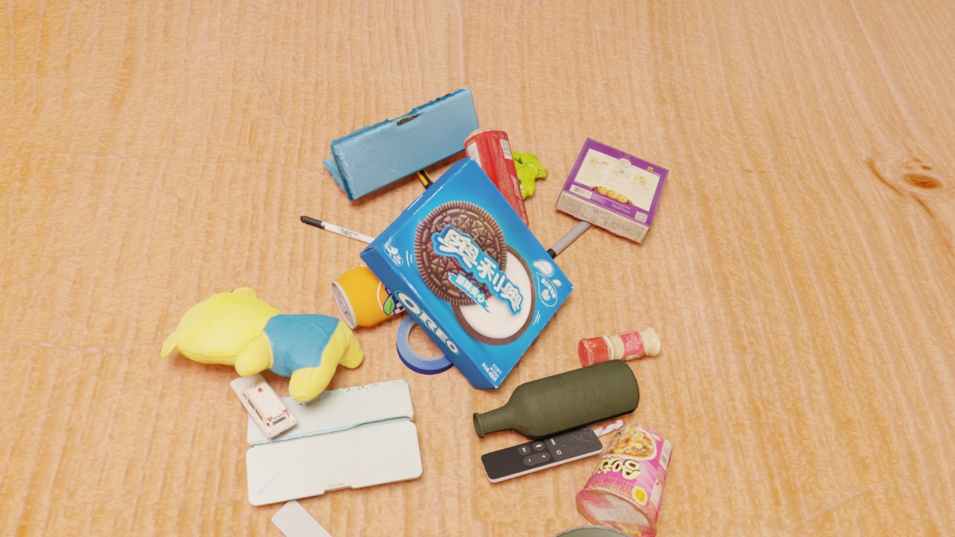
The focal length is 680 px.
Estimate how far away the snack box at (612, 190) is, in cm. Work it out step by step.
Edges: (568, 173), (656, 208)
Real span ~ 14.7 cm
Span in the image = sqrt((656 - 568)**2 + (208 - 173)**2) = 95 px
Distance = focal length * real span / span in the image = 680 * 14.7 / 95 = 105.2 cm
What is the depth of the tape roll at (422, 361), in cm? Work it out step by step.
Edges: (402, 319), (446, 370)
Real span ~ 9.0 cm
Span in the image = sqrt((446 - 402)**2 + (370 - 319)**2) = 67 px
Distance = focal length * real span / span in the image = 680 * 9.0 / 67 = 91.3 cm
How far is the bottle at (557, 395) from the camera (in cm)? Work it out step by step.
Edges: (474, 428), (637, 380)
Real span ~ 21.2 cm
Span in the image = sqrt((637 - 474)**2 + (428 - 380)**2) = 170 px
Distance = focal length * real span / span in the image = 680 * 21.2 / 170 = 84.8 cm
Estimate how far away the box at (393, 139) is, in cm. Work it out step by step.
Edges: (330, 173), (476, 113)
Real span ~ 23.8 cm
Span in the image = sqrt((476 - 330)**2 + (173 - 113)**2) = 158 px
Distance = focal length * real span / span in the image = 680 * 23.8 / 158 = 102.4 cm
